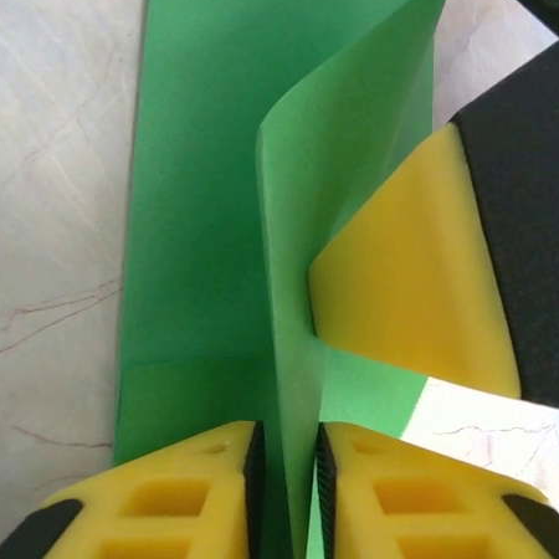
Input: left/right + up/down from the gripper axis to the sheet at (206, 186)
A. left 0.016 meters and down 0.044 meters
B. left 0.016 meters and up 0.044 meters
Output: B
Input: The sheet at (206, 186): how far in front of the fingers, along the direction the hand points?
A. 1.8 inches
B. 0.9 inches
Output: B
